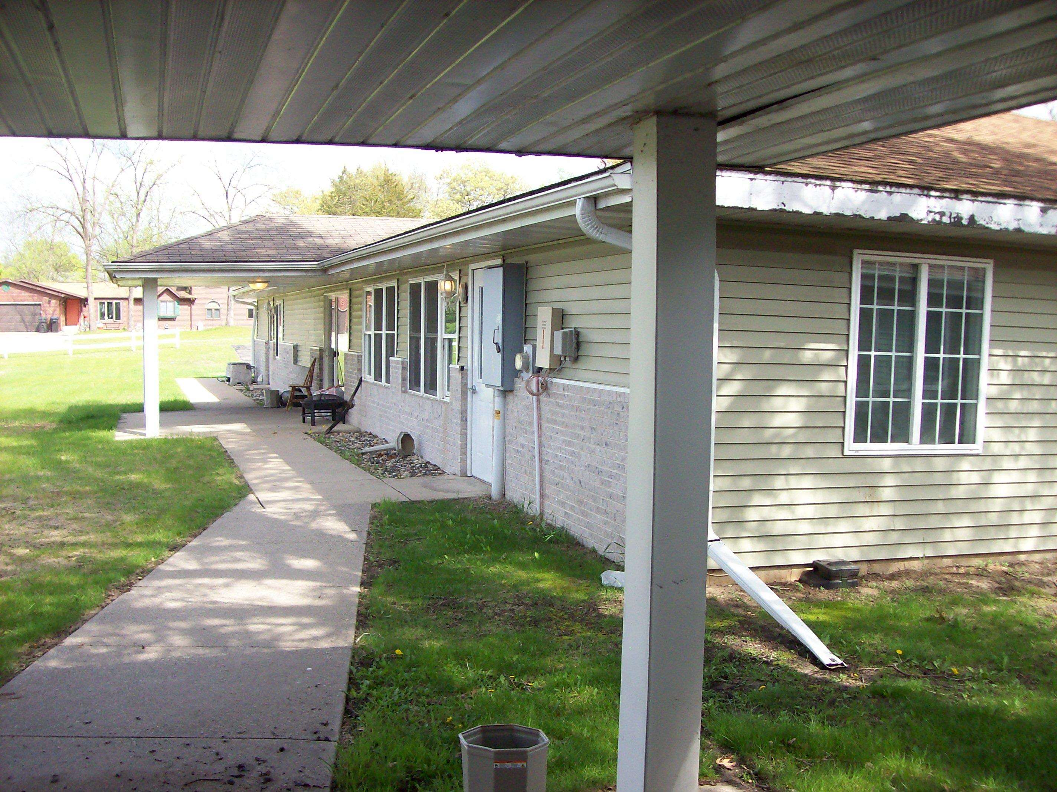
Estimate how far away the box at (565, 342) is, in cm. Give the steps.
Edges: (565, 328), (565, 360)
Actual size ≈ 24.7 cm
Size in the image = 360 − 328 = 32 px
Focal length ≈ 1100 px
Distance from the camera = focal length × actual size / size in the image = 1100 × 24.7 / 32 = 849.1 cm
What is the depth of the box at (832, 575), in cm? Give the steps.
Edges: (801, 575), (858, 574)
Actual size ≈ 36.6 cm
Size in the image = √((858 − 801)² + (575 − 574)²) = 57 px
Distance from the camera = focal length × actual size / size in the image = 1100 × 36.6 / 57 = 706.3 cm
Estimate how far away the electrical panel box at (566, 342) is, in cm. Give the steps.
Edges: (566, 328), (566, 360)
Actual size ≈ 24.8 cm
Size in the image = 360 − 328 = 32 px
Distance from the camera = focal length × actual size / size in the image = 1100 × 24.8 / 32 = 852.5 cm
